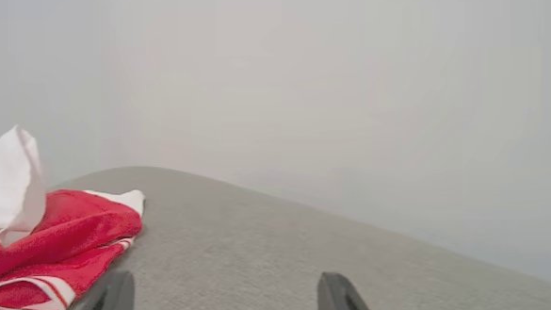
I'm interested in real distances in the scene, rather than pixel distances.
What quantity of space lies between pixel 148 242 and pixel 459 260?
0.830 feet

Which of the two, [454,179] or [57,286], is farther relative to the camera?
[454,179]

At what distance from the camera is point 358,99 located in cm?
61.7

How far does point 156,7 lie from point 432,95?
45.5 cm

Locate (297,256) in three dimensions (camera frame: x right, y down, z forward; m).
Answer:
(0.017, 0.082, 0.372)

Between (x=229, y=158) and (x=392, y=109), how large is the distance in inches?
10.88

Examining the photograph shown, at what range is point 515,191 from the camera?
543 millimetres

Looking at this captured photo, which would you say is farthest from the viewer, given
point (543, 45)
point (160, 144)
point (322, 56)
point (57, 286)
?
point (160, 144)

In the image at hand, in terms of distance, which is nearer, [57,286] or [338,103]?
[57,286]

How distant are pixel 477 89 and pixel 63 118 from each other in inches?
28.11

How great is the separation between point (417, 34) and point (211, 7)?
304mm

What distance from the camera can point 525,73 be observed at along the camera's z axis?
0.512 meters

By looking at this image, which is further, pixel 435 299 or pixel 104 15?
pixel 104 15

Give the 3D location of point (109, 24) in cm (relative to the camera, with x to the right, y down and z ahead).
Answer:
(-29.9, -23.5, 83.8)

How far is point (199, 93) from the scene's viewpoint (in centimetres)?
76.1

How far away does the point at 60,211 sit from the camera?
0.360 metres

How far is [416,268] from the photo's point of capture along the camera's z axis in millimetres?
364

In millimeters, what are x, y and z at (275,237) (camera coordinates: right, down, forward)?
(0, 72, 403)

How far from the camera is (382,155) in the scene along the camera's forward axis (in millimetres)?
617

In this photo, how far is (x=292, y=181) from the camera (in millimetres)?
702

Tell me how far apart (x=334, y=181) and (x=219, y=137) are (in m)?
0.209

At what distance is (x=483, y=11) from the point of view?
0.519 metres

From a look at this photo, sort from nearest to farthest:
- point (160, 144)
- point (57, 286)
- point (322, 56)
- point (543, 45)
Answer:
1. point (57, 286)
2. point (543, 45)
3. point (322, 56)
4. point (160, 144)
